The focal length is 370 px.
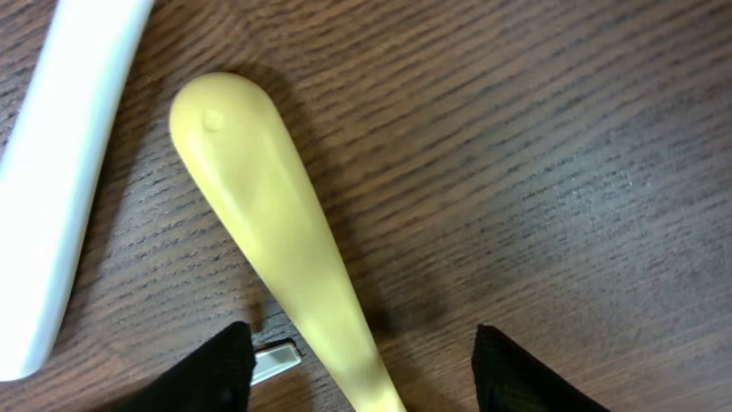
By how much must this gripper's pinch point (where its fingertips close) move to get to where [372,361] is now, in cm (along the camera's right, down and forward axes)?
(0.3, 0.7, 0.5)

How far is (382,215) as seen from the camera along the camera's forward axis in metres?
0.093

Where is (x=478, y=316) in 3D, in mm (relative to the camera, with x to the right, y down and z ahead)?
(34, 32, 107)

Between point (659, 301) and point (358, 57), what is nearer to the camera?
point (358, 57)

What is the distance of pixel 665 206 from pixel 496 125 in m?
0.056

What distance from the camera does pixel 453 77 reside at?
3.27 inches

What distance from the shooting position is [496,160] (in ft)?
0.297

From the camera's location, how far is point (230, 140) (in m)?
0.073

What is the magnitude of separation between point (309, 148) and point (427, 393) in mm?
85

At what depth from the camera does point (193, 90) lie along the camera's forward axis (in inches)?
2.83

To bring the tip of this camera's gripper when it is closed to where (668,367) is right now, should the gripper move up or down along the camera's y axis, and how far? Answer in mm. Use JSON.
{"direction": "down", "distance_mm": 20}

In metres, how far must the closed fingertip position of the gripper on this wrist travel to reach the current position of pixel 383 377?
0.017

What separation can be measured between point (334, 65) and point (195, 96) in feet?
0.096

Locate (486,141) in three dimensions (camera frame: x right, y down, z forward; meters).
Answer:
(0.030, -0.015, 0.089)

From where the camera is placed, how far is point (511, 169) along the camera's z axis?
92 mm

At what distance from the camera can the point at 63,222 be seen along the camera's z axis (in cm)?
8.0

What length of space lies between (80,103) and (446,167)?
3.10 inches

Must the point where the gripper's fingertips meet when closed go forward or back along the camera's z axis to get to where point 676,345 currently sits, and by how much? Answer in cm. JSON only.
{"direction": "forward", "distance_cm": 2.4}

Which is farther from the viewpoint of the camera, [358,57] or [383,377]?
[383,377]

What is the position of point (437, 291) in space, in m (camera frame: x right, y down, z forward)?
(0.021, 0.024, 0.103)

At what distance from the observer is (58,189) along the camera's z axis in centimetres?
7.7

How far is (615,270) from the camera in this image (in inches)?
4.18

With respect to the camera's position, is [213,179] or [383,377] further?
[383,377]

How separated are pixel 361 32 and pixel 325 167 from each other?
1.20 inches
